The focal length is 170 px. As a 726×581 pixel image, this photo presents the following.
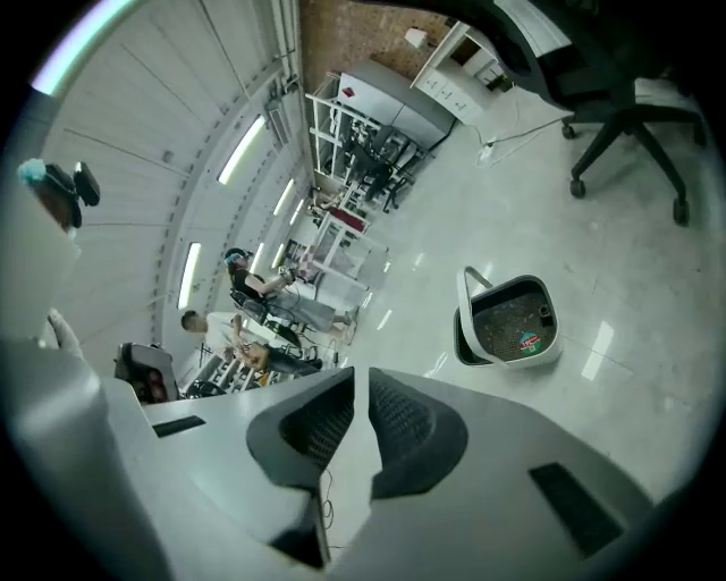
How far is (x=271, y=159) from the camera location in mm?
3076

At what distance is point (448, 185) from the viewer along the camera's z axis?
48.52 inches

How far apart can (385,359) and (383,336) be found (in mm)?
182

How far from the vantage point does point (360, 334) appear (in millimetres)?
1603

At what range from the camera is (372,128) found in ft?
6.461

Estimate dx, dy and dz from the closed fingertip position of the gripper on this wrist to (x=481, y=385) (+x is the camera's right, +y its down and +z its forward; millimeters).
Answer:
(415, 291, 373)

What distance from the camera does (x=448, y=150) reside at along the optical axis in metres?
1.460

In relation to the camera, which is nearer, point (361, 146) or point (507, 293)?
point (507, 293)

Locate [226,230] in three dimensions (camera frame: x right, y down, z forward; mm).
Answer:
(-3042, -1228, 3081)

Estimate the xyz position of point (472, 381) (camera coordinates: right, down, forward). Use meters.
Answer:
(0.392, 0.346, 0.514)

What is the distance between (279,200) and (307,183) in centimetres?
95.9

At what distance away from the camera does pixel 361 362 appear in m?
1.320

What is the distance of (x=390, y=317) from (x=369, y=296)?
0.598 m

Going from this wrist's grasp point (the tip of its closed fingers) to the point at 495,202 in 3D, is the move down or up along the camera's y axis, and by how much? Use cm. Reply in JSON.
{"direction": "up", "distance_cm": 49.5}

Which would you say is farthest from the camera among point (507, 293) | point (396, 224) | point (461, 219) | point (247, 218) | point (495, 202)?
point (247, 218)

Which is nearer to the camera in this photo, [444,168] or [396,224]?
[444,168]

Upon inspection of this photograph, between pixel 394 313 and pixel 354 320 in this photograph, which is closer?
pixel 394 313

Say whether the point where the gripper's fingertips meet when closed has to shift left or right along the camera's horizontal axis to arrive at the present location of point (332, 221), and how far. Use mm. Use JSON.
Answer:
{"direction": "left", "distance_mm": 318}

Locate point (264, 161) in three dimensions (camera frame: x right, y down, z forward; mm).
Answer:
(-2253, -2833, 3051)

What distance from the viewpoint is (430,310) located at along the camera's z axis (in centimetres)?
90.1

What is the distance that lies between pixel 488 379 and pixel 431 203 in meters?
1.427

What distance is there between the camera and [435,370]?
69.1 centimetres

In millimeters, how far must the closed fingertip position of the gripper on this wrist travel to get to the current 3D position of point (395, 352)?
988

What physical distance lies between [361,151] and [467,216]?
1896mm

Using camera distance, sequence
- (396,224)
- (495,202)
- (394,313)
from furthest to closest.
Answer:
(396,224), (394,313), (495,202)

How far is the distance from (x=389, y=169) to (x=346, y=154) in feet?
5.957

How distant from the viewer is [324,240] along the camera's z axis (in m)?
1.761
